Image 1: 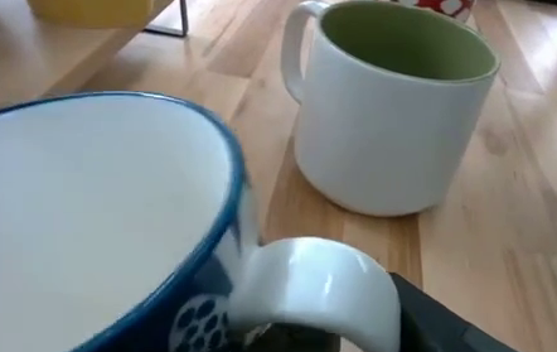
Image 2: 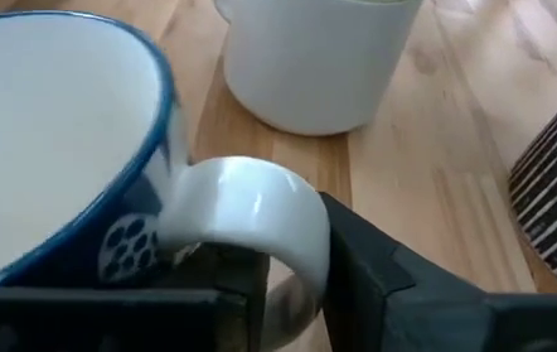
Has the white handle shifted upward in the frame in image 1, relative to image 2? no
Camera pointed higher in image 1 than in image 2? yes
